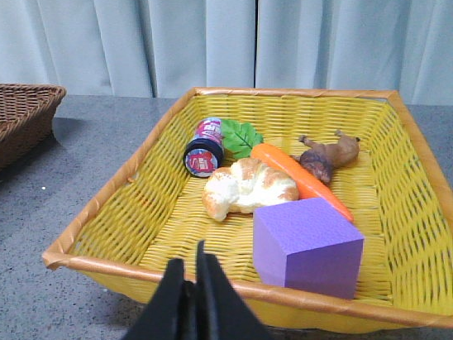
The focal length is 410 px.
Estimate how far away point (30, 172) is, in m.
0.561
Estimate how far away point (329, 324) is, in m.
0.276
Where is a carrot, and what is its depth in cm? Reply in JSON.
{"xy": [310, 186], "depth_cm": 42.1}
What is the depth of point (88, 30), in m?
0.759
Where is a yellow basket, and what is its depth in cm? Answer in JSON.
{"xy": [145, 219], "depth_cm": 40.5}
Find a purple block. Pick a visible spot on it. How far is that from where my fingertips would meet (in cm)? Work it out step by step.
Where the fingertips would meet: pixel (196, 288), depth ≈ 11.7 cm
Purple block: pixel (307, 247), depth ≈ 28.5 cm
Forward = object depth - fingertip depth = 28.5 - 11.7 = 16.8 cm
Right of the fingertips ≈ 8.2 cm
Down from the fingertips ≈ 1.8 cm
Straight-line distance = sqrt(forward^2 + right^2 + down^2) = sqrt(16.8^2 + 8.2^2 + 1.8^2) = 18.8 cm
